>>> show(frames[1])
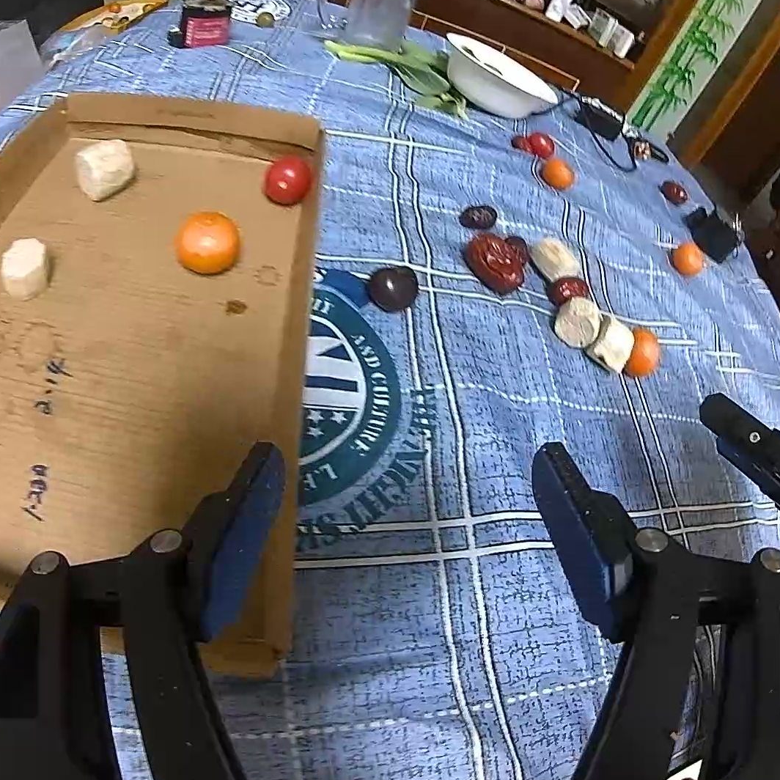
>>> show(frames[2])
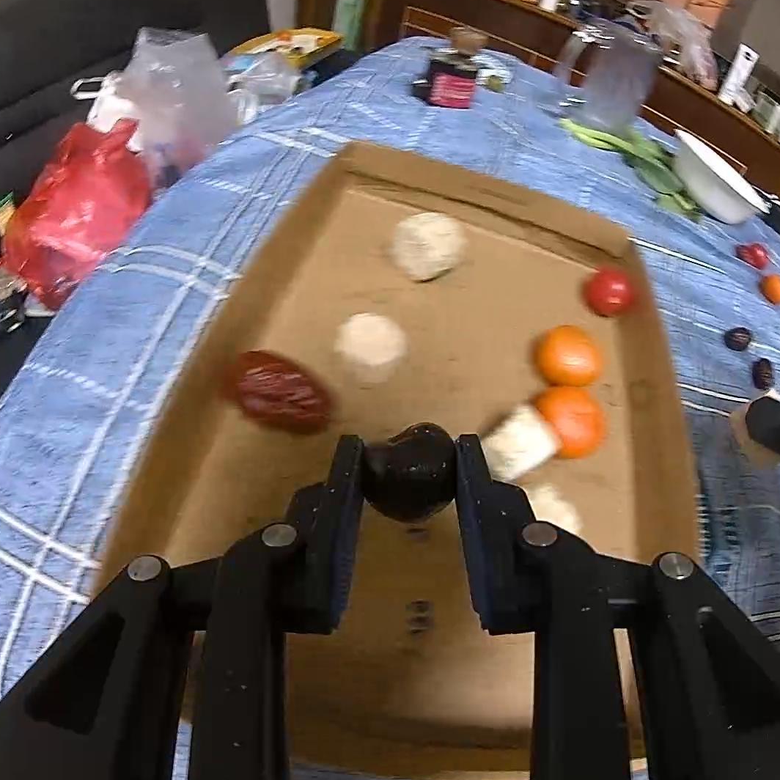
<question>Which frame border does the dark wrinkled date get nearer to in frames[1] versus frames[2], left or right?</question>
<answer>right</answer>
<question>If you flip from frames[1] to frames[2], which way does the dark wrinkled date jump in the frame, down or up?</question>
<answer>down</answer>
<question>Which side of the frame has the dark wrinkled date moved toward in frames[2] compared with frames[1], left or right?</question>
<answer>left</answer>
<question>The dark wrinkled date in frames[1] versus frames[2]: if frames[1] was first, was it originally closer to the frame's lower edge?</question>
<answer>no</answer>
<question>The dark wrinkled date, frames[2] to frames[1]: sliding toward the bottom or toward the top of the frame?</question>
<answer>toward the top</answer>
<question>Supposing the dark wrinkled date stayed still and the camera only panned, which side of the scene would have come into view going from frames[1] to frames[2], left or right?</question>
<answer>right</answer>
